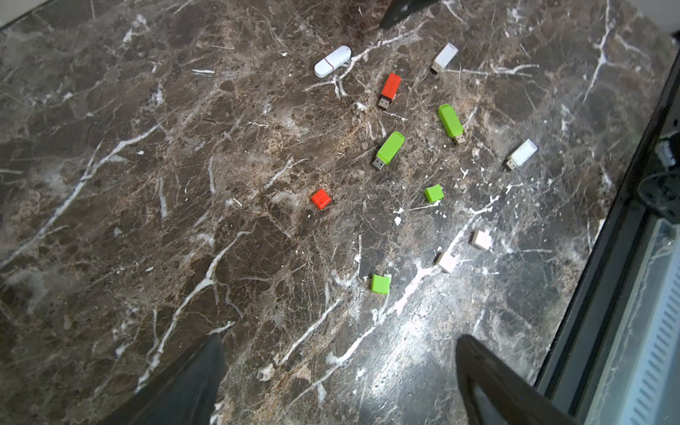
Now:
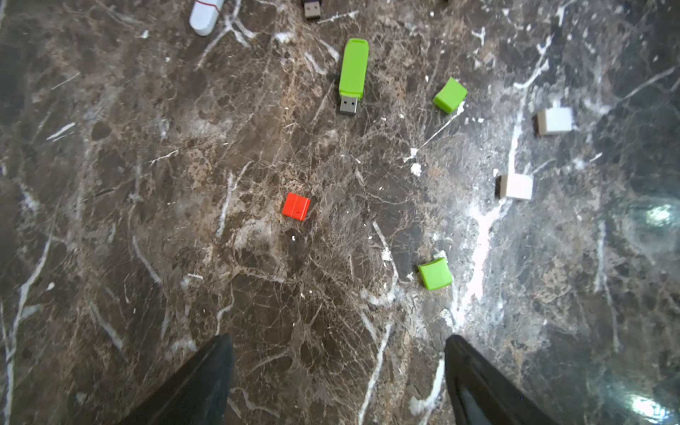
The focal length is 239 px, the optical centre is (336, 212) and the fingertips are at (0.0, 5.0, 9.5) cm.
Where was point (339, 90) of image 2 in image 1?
[377, 153]
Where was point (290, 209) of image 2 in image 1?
[316, 199]
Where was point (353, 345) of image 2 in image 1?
[311, 299]
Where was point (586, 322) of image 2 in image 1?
[451, 363]
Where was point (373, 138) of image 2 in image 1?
[382, 189]
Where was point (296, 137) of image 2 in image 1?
[340, 162]
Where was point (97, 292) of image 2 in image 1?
[168, 174]
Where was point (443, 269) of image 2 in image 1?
[386, 284]
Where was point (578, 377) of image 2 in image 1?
[432, 393]
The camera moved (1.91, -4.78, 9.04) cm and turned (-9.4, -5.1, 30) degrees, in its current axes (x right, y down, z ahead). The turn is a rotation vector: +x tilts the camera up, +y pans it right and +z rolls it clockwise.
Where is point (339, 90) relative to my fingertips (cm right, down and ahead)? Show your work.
In image 1: (377, 153)
Lens distortion: small, but non-square pixels can throw off triangulation
Depth by eye ≈ 18.2 cm
Right of the camera ≈ 0.2 cm
Down from the camera ≈ -8.8 cm
Offset = (right, down, depth) - fingertips = (0.2, -8.8, 18.2) - (0.0, 5.0, 9.5) = (0.2, -13.8, 8.7) cm
Between the fingers? no
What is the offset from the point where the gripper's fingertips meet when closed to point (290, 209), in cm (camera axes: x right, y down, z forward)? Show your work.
In image 1: (316, 199)
Lens distortion: small
Corrected for the turn = (316, 199) rotated by (9.4, 5.1, -30) degrees = (322, 167)
Disparity in y = 167 - 209 = -42 px
Pixels from centre = 167 - 212 = -45 px
Depth = (focal length × move down - pixels from centre × move ahead) / disparity = (239 × (-4.78) - (-45) × 9.04) / (-42) = (-1142.42 - (-406.8)) / (-42) = -735.62 / (-42) = 17.5 cm
Right of the camera = (x - centre x) × depth / focal length = (290 - 336) × 17.5 / 239 = -3.4 cm
Down from the camera = (y - centre y) × depth / focal length = (209 - 212) × 17.5 / 239 = -0.2 cm
Offset = (right, down, depth) - fingertips = (-3.4, -0.2, 17.5) - (0.0, 5.0, 9.5) = (-3.4, -5.2, 8.0) cm
Between the fingers? no
